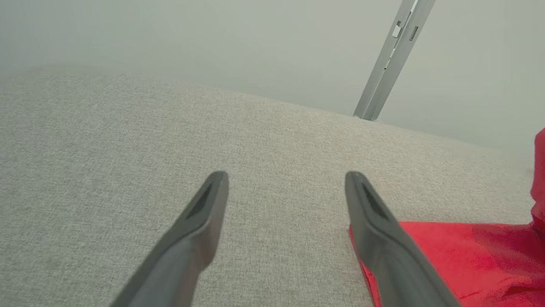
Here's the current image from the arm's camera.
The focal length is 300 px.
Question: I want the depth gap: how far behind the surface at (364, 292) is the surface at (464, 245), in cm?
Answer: 5.0

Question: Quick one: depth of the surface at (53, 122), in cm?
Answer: 28.4

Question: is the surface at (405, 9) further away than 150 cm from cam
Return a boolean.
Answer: false

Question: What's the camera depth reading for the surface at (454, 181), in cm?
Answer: 36.2

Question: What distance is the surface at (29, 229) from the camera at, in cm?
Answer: 18.7

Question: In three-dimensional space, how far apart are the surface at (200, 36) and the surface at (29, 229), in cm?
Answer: 60.3

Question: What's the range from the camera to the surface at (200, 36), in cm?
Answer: 69.5

